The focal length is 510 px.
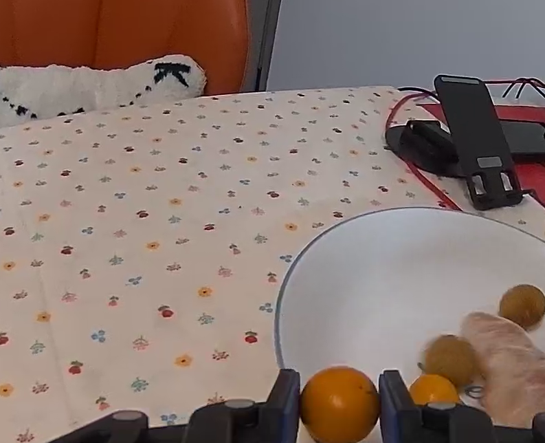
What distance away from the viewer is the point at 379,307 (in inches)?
10.27

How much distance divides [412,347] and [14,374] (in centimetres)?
19.8

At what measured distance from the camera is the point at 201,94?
0.645 metres

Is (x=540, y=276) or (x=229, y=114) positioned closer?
(x=540, y=276)

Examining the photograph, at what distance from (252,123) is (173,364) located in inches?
10.30

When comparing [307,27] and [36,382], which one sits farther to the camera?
[307,27]

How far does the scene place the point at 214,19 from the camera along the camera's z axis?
0.634 m

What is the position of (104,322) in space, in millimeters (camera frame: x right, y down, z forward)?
(-86, 49, 246)

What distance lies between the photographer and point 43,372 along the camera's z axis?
0.217 meters

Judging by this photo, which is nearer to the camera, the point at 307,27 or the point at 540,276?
the point at 540,276

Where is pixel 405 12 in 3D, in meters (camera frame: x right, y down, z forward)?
(0.315, -0.526, 1.174)

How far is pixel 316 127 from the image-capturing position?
17.56 inches

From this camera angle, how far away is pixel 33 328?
0.776 ft

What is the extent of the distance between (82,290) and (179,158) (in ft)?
0.488

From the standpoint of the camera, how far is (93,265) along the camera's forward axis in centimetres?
27.9

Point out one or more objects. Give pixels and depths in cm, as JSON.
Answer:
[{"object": "white plate", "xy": [403, 247], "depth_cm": 27.9}, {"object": "raw chicken breast", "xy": [514, 368], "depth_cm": 20.7}, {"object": "small orange kumquat", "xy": [343, 397], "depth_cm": 13.3}]

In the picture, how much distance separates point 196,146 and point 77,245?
0.467ft

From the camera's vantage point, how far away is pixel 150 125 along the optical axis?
1.383 ft
